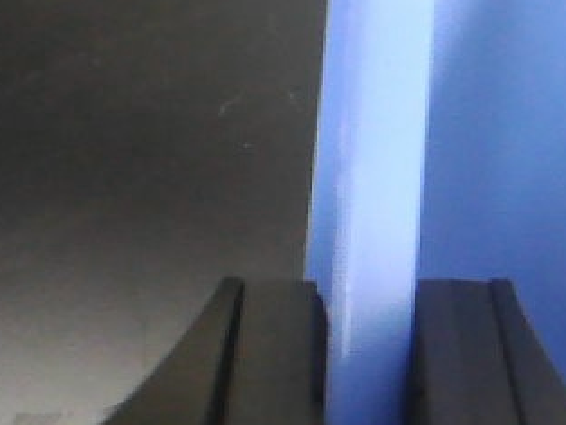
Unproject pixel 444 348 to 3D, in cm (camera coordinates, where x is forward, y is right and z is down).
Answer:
(9.4, 1.7, 1.4)

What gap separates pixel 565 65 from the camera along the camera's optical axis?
17.9cm

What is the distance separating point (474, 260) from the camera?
0.568 feet

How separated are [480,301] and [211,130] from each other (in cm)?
27.8

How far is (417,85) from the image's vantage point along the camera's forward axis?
0.111 meters

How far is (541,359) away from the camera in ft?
0.301

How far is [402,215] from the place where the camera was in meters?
0.107

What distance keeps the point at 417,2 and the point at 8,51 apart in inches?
9.46

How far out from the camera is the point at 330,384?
99 mm

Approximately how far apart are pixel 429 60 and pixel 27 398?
0.861 ft

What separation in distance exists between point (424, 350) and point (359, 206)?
20 mm

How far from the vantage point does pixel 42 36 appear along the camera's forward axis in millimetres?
327

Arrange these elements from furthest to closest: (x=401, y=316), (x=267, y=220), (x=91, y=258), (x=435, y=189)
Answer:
1. (x=267, y=220)
2. (x=91, y=258)
3. (x=435, y=189)
4. (x=401, y=316)

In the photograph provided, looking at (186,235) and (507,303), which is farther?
(186,235)

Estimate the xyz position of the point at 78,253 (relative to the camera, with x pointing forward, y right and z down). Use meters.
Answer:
(0.341, -0.075, 0.014)

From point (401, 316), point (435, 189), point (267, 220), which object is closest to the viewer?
point (401, 316)

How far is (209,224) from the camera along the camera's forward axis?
0.375 metres

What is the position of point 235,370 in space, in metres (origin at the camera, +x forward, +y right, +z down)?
(0.090, -0.005, 0.015)

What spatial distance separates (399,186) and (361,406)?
0.026 m

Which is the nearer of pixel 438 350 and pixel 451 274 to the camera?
pixel 438 350

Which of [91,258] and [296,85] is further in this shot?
[296,85]

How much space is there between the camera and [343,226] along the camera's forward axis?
0.346ft

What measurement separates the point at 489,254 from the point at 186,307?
0.214 metres
